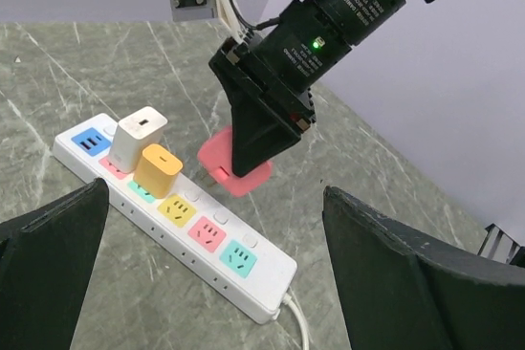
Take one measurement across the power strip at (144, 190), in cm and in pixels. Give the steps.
Physical size ≈ 29.8 cm
Endpoints: (67, 130), (283, 297)
Size in the image = √((283 - 67)² + (297 - 130)²) = 273 px
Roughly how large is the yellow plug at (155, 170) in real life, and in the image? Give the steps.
Physical size ≈ 4.8 cm
Endpoints: (145, 189), (167, 150)
Size in the image = √((167 - 145)² + (189 - 150)²) = 45 px
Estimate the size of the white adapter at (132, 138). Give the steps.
Physical size ≈ 7.6 cm
Endpoints: (111, 163), (157, 111)
Size in the image = √((157 - 111)² + (163 - 111)²) = 69 px
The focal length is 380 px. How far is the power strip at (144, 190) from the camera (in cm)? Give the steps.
Depth = focal length · physical size / size in the image = 380 · 29.8 / 273 = 41.5 cm
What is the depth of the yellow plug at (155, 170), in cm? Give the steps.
Depth = focal length · physical size / size in the image = 380 · 4.8 / 45 = 40.5 cm
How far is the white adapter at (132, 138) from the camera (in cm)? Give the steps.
Depth = focal length · physical size / size in the image = 380 · 7.6 / 69 = 41.9 cm
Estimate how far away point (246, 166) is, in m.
0.355
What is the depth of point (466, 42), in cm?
68.5
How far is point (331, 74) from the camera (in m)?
0.879
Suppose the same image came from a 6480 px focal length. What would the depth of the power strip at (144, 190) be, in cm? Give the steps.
Depth = focal length · physical size / size in the image = 6480 · 29.8 / 273 = 707.3 cm
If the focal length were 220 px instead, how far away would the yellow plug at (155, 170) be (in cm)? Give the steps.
Depth = focal length · physical size / size in the image = 220 · 4.8 / 45 = 23.5 cm
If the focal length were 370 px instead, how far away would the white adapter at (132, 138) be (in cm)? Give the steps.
Depth = focal length · physical size / size in the image = 370 · 7.6 / 69 = 40.8 cm
